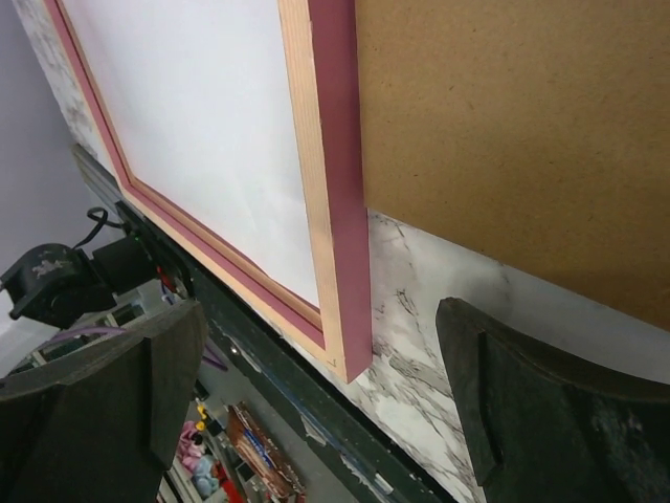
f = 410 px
From this vantage point, how far off is the surface at (x=507, y=453), in centimetres? Answer: 9.1
From this vantage point, how far off is the surface at (x=517, y=281), in centimetres? Answer: 13.1
From this vantage point, how far off is the surface at (x=179, y=320), in centimetres? Answer: 12.3
From this vantage point, how far off is the surface at (x=447, y=268), in centimetres? Answer: 15.3
From this vantage point, how far off is the surface at (x=633, y=367), in centimetres? Answer: 11.5
From this vantage point, how far off is the surface at (x=648, y=129), in centimetres? Answer: 8.5
Is the surface at (x=459, y=110) in excess of 18cm from the lens? Answer yes or no. Answer: no
What is the true 3D distance from the surface at (x=648, y=129) to the surface at (x=459, y=110), in centimetres? Answer: 4.6
